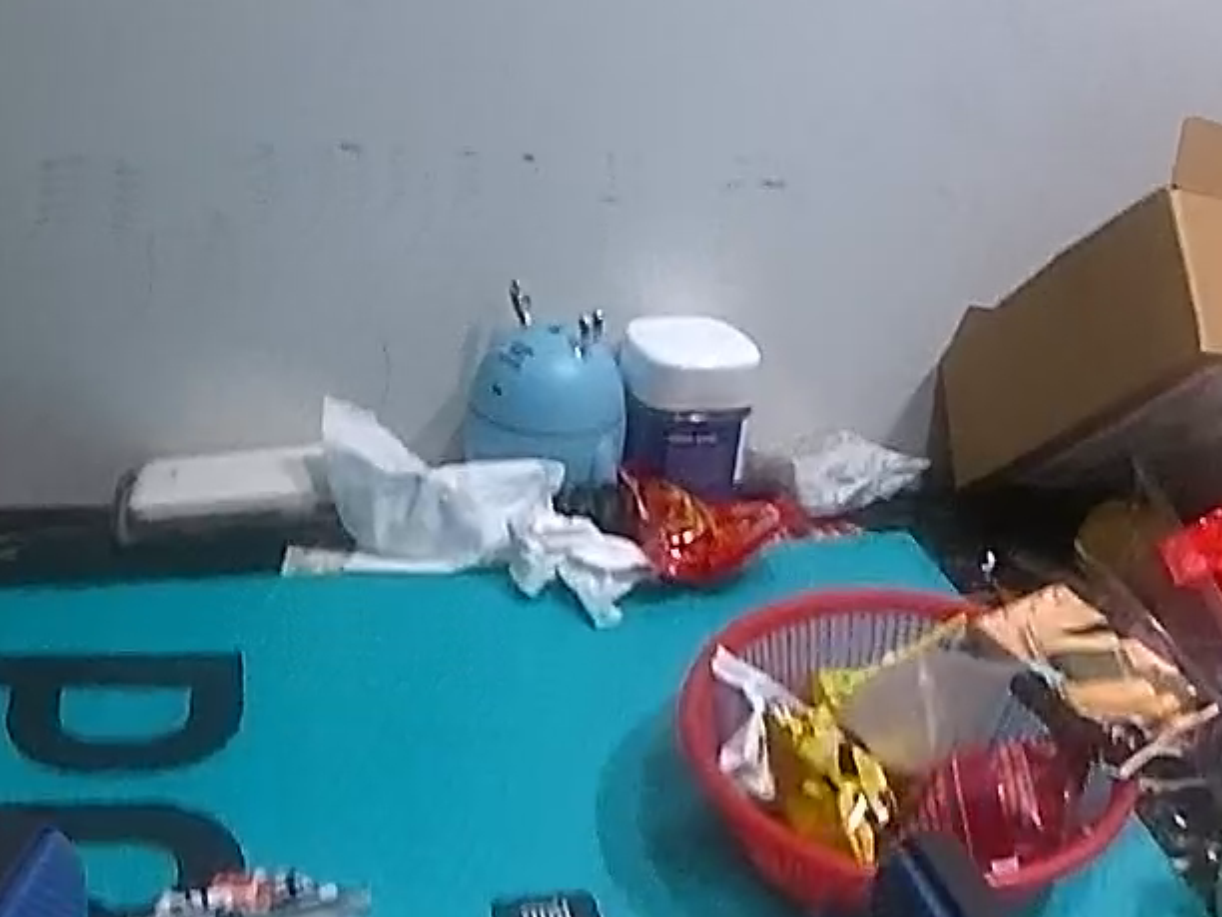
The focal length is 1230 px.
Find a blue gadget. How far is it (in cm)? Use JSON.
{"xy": [544, 392], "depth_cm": 61.8}
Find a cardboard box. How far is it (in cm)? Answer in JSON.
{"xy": [1213, 332], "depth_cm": 48.0}
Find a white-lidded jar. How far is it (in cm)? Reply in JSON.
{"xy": [693, 402], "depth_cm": 63.6}
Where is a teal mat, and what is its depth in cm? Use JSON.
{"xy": [110, 742], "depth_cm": 49.2}
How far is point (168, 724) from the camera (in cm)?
50.5
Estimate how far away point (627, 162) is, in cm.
63.6
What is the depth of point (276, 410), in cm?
68.1
